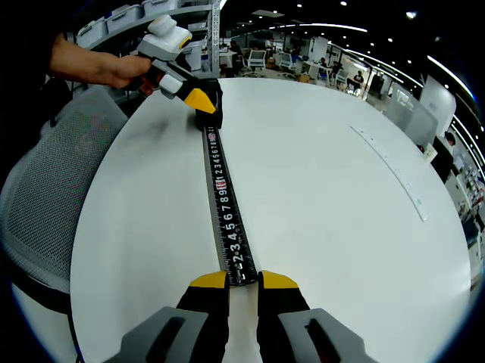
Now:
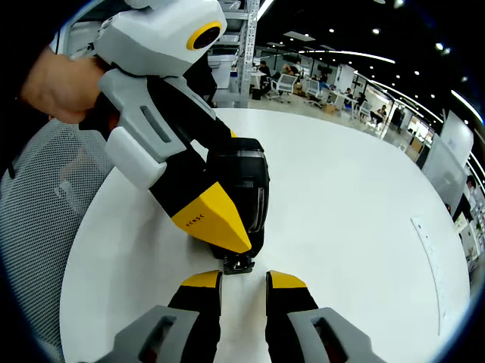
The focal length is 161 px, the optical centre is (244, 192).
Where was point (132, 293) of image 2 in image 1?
[150, 154]
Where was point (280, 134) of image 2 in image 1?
[239, 88]
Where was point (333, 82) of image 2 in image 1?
[306, 53]
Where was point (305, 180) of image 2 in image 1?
[252, 104]
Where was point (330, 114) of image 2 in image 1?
[304, 83]
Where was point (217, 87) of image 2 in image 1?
[191, 69]
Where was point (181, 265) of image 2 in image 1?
[180, 137]
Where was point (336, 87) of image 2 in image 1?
[309, 57]
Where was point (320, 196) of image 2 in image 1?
[261, 109]
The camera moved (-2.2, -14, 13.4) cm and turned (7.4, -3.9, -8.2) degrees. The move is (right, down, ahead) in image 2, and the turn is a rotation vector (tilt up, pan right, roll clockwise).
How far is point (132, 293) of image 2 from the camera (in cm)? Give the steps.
Match in image 1: (150, 154)
Lens distortion: too large to triangulate
Estimated depth ~ 9.7 cm
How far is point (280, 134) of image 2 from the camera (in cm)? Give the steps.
Match in image 1: (239, 88)
Lens distortion: too large to triangulate
Estimated depth ~ 33.8 cm
